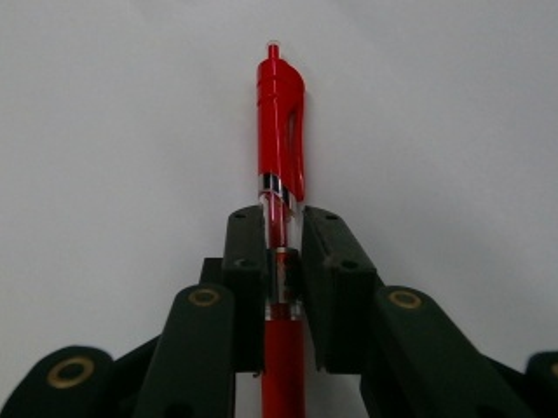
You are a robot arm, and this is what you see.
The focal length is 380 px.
Comparing how far point (60, 202) and the red click pen located at (279, 112) are from the camera, the farther is point (60, 202).
The distance of point (199, 289) from the red click pen located at (279, 112) is about 54 mm.
The 3D distance between point (321, 276) and point (271, 265) comes to 16 mm.
In camera coordinates, point (548, 178) has a depth of 129 mm.
From where the picture was taken, point (271, 265) is about 89 mm away.
Along the camera's viewing axis, point (530, 307) is 114 mm out.
Looking through the camera, point (311, 72) is about 141 mm away.
